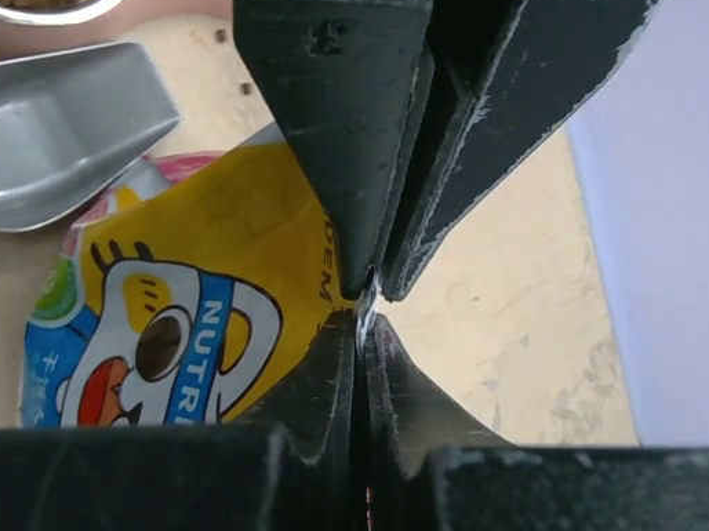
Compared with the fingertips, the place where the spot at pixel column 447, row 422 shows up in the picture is lower.
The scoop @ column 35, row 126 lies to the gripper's left.
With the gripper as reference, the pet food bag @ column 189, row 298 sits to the left.
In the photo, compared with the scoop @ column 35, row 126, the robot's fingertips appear lower.
